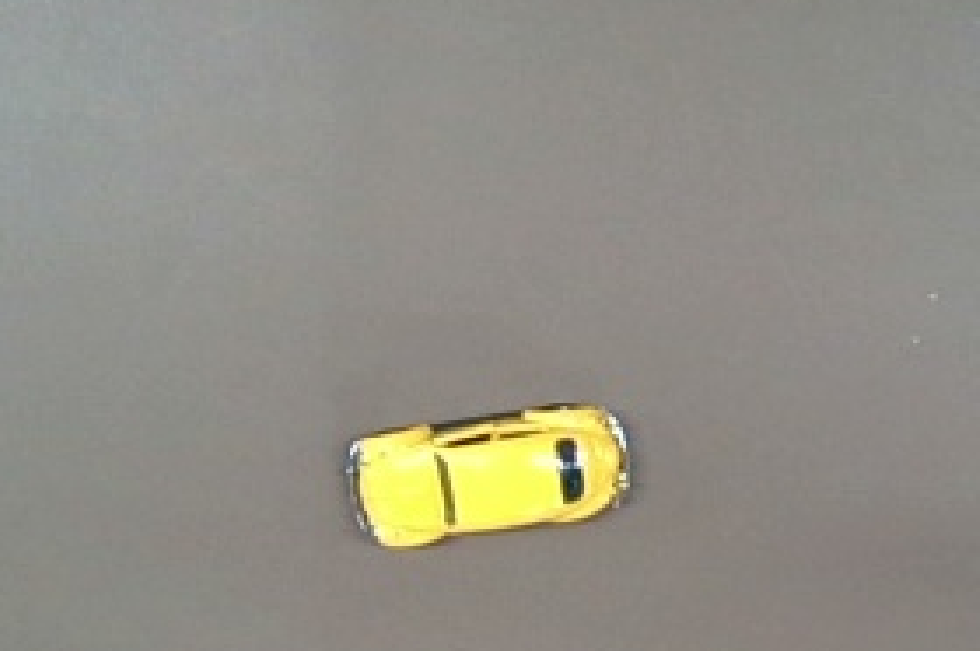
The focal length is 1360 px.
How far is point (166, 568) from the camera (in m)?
0.57
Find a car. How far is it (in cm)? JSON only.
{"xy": [488, 474], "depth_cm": 53.2}
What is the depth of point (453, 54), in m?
0.54
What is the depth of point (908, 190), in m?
0.55
